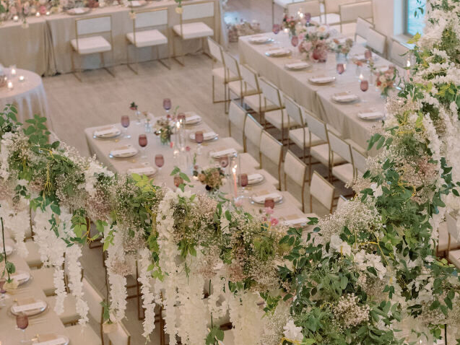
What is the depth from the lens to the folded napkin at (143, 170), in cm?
1030.9
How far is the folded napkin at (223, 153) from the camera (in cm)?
1056.2
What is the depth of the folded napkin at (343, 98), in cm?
1185.2
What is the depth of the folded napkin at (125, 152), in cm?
1072.7
